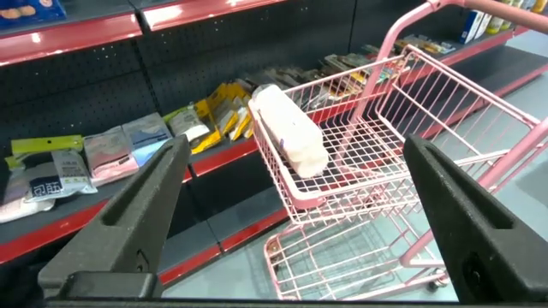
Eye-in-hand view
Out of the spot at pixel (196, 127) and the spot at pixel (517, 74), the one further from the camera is the spot at pixel (517, 74).
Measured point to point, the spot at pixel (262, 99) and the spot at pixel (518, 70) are 233.2 centimetres apart.
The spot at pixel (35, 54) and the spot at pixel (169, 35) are 42.6 centimetres apart.
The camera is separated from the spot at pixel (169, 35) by 84.1 centimetres.
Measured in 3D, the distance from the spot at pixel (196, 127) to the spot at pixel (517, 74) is 233.7 centimetres.
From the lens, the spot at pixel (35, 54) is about 46.9 centimetres away.
